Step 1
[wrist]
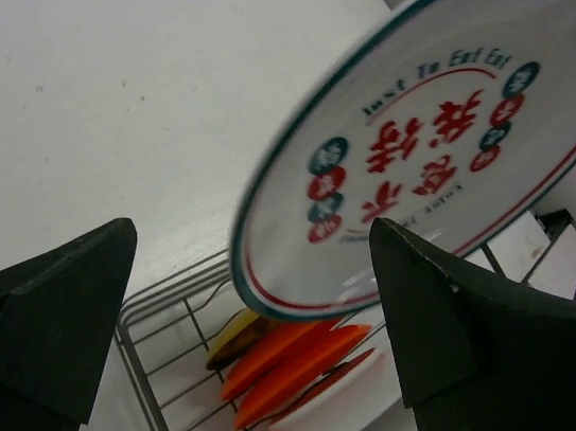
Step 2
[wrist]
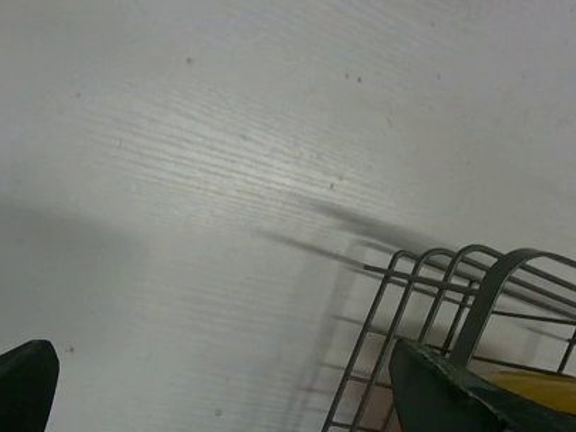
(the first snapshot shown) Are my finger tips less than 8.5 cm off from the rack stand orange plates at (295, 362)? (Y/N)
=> N
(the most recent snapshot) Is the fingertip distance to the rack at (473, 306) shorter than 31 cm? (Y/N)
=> Y
